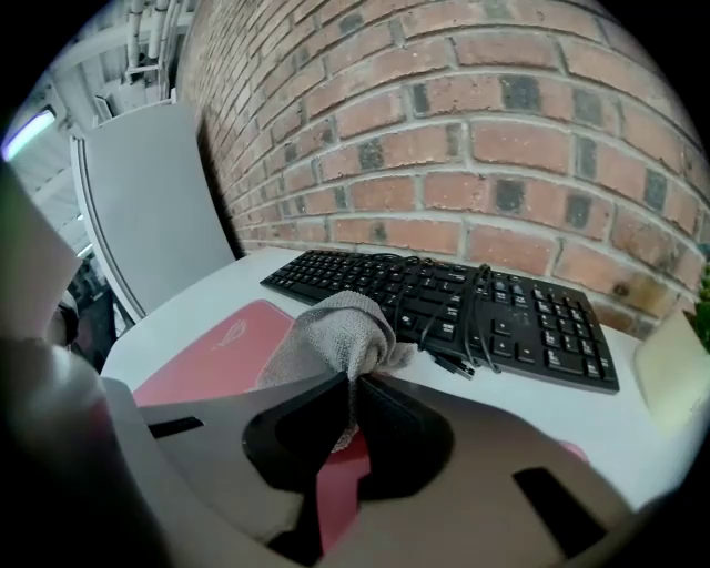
- How far into the scene is the cloth at (333,333), counting from the camera? A rough figure will do. Answer in a sentence.
- The cloth at (333,333) lies at roughly 11 cm from the camera.
- Looking at this photo, is the spot at pixel (338,149) farther from the camera than the spot at pixel (436,290)? Yes or no?
- Yes
- Is the spot at pixel (396,284) set back farther from the camera than the spot at pixel (253,317)? Yes or no?
- No
- how far away is the cloth at (333,333) from the spot at pixel (453,328)
A rough figure will do. Answer in a sentence.
- The estimated distance from the cloth at (333,333) to the spot at pixel (453,328) is 9 cm.
